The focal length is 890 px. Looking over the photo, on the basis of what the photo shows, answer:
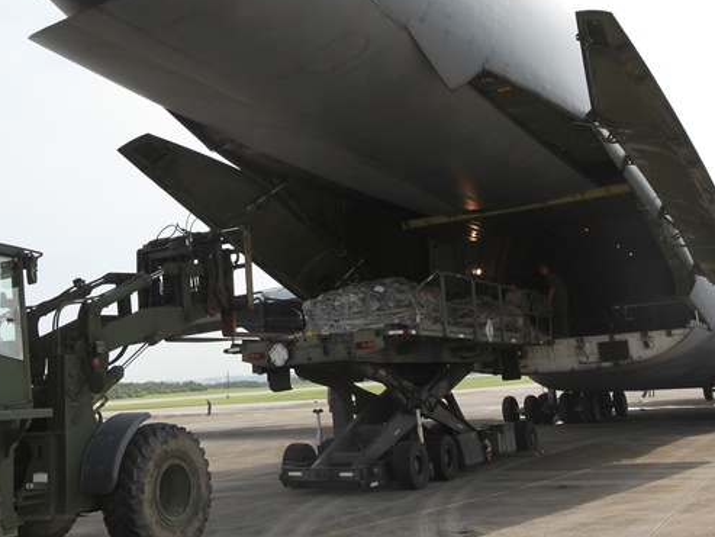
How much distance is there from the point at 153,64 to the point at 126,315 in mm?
2089

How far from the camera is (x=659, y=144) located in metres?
9.57

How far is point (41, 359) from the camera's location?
674cm

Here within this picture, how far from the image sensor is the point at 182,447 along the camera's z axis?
696 centimetres

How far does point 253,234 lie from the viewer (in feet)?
36.3

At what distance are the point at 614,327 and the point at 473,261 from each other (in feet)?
7.70

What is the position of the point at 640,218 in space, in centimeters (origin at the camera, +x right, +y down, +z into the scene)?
(384, -73, 1308)

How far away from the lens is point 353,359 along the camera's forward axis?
10226 millimetres

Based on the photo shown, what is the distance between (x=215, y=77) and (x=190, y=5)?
1137 mm

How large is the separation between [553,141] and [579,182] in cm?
135

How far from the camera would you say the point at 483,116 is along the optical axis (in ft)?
30.8

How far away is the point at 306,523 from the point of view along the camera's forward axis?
27.6ft

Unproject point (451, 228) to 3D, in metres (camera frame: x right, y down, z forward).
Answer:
(1.29, -0.58, 12.89)

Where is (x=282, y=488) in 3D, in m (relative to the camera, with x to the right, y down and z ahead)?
(-0.97, 2.73, 11.42)

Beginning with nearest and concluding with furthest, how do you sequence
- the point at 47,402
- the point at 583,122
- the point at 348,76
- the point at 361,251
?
the point at 47,402
the point at 348,76
the point at 583,122
the point at 361,251

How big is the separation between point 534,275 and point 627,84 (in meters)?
6.20

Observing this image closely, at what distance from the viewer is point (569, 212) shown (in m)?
12.7

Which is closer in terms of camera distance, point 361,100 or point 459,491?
point 361,100

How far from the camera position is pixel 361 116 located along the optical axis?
28.4ft

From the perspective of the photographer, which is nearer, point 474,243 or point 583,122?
point 583,122

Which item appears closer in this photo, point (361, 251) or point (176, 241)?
point (176, 241)

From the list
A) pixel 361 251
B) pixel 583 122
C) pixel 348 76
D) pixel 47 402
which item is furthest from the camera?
pixel 361 251

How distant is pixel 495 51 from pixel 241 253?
326 cm
